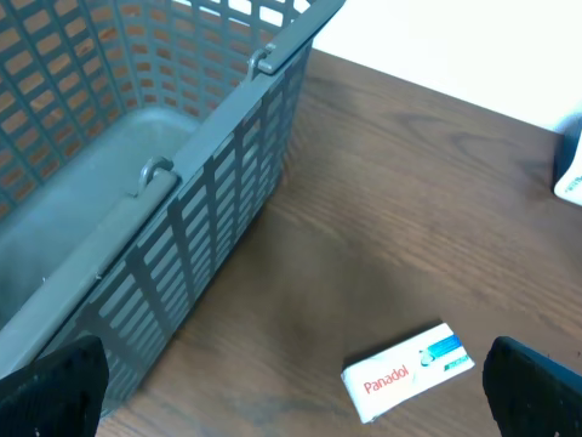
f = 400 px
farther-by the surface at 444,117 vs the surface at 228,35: 236 millimeters
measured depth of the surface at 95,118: 485 millimeters
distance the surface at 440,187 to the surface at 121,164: 428 millimeters
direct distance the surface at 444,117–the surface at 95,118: 513 millimeters
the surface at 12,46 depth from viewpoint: 356 millimeters
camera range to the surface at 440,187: 553 millimeters
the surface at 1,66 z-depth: 354 millimeters
